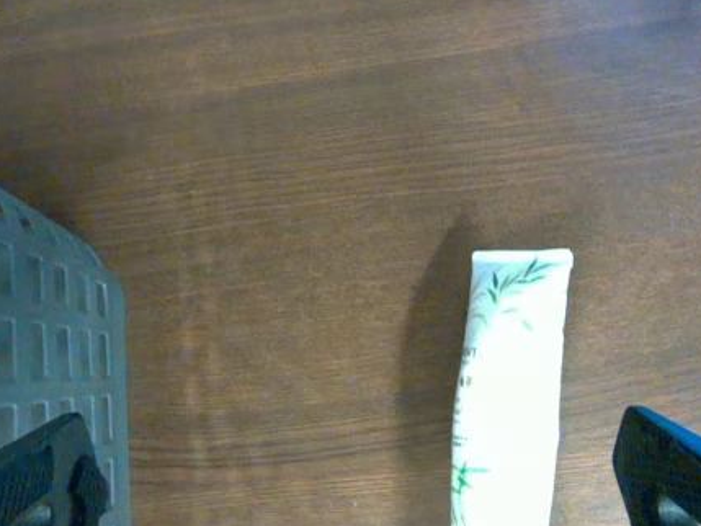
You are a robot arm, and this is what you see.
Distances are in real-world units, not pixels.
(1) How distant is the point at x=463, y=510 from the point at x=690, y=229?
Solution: About 232 mm
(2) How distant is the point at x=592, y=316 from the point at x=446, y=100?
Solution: About 180 mm
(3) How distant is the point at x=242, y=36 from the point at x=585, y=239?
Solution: About 299 mm
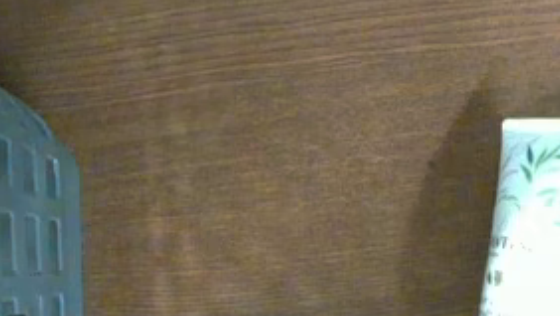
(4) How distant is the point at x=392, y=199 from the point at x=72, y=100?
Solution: About 204 mm
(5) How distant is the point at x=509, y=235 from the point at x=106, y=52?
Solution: About 263 mm
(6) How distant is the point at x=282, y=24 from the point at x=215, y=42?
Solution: About 43 mm
